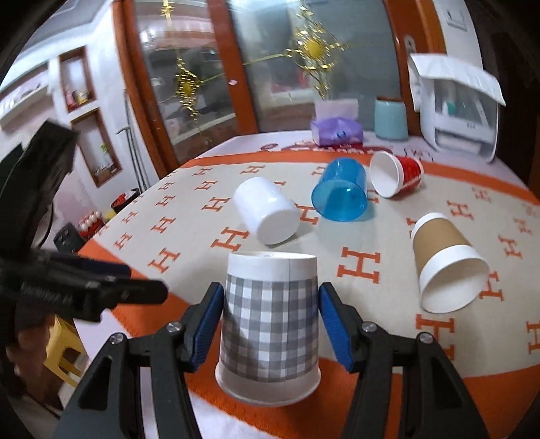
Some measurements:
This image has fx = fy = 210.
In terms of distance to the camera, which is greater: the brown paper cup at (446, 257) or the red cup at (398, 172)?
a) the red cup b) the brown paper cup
a
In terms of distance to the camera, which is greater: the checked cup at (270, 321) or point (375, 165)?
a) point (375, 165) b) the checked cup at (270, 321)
a
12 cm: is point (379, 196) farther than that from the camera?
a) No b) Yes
b
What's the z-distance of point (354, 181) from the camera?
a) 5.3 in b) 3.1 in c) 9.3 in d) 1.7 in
c
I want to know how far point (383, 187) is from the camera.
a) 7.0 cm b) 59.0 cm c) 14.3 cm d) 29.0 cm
d
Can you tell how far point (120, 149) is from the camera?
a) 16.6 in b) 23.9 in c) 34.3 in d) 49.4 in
d
